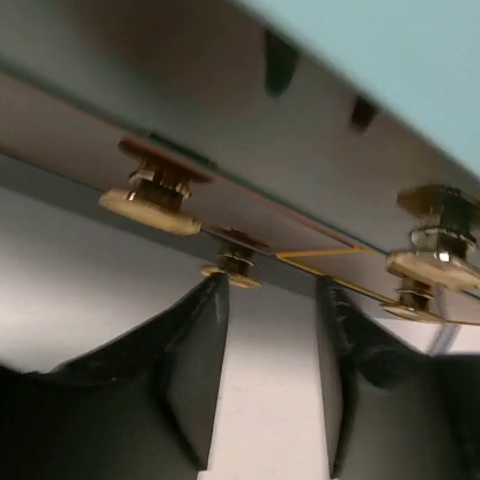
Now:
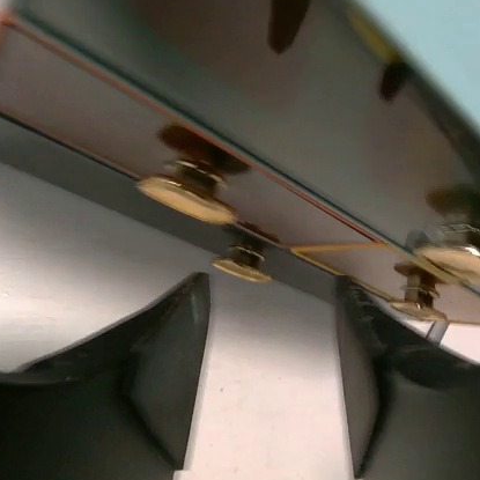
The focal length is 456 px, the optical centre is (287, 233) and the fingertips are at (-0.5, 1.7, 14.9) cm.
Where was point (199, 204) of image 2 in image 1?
[164, 216]
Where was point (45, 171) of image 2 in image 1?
[24, 187]
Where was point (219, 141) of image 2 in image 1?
[172, 156]
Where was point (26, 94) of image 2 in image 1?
out of view
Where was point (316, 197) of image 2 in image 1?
[285, 207]
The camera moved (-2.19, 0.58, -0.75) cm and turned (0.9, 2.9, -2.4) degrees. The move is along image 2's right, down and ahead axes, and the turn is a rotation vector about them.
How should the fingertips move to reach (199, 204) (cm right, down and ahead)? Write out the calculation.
Same point in image 1: (164, 216)
Lens distortion: small
Corrected for the turn = (164, 216) rotated by (-0.9, -2.9, 2.4) degrees = (140, 217)
Shift in x = 140 - 199 = -59 px
Pixels from centre = 140 - 287 = -147 px
Depth = (focal length * move right - pixels from centre * move ahead) / shift = (456 * (-2.19) - (-147) * (-0.75)) / (-59) = (-998.64 - 110.25) / (-59) = -1108.89 / (-59) = 18.8 cm
Right of the camera = (x - centre x) * depth / focal length = (199 - 287) * 18.8 / 456 = -3.6 cm
Down from the camera = (y - centre y) * depth / focal length = (204 - 233) * 18.8 / 456 = -1.2 cm
Offset = (right, down, depth) - fingertips = (-3.6, -1.2, 18.8) - (-0.5, 1.7, 14.9) = (-3.1, -2.9, 3.9) cm
If I closed now, would that point be between the fingertips? no
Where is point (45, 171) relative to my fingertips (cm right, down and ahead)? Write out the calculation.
Same point in image 1: (24, 187)
Lens distortion: small
Corrected for the turn = (24, 187) rotated by (-0.9, -2.9, 2.4) degrees = (-5, 181)
Shift in x = -5 - 45 = -50 px
Pixels from centre = -5 - 287 = -292 px
Depth = (focal length * move right - pixels from centre * move ahead) / shift = (456 * (-2.19) - (-292) * (-0.75)) / (-50) = (-998.64 - 219) / (-50) = -1217.64 / (-50) = 24.4 cm
Right of the camera: about -13.1 cm
Down from the camera: about -3.3 cm
Offset = (right, down, depth) - fingertips = (-13.1, -3.3, 24.4) - (-0.5, 1.7, 14.9) = (-12.6, -5.0, 9.5) cm
If I closed now, would that point be between the fingertips? no
